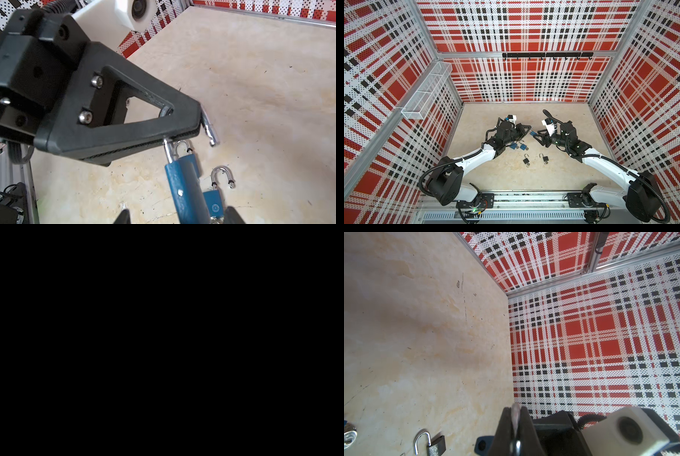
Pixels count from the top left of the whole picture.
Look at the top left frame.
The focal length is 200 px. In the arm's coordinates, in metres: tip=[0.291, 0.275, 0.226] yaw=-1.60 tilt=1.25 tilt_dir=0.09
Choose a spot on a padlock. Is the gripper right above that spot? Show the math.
Padlock: pixel (186, 199)
Spot straight below the gripper: (172, 221)
Gap right in the picture ≈ 0.009 m
Gap up in the picture ≈ 0.007 m
Picture right, in the arm's axes = (cos(yaw), sin(yaw)) = (cos(-1.60), sin(-1.60)) = (-0.029, -1.000)
Picture up, in the arm's axes = (-sin(yaw), cos(yaw)) = (1.000, -0.029)
Move = gap right × picture right + gap up × picture up = 0.009 × (-0.029, -1.000) + 0.007 × (1.000, -0.029) = (0.007, -0.009) m
New position = tip + move = (0.291, 0.275) + (0.007, -0.009) = (0.298, 0.266) m
Distance to move = √(0.007² + (-0.009)²) = 0.011 m
Lined up (within 0.02 m)? 0.011 < 0.02, so yes
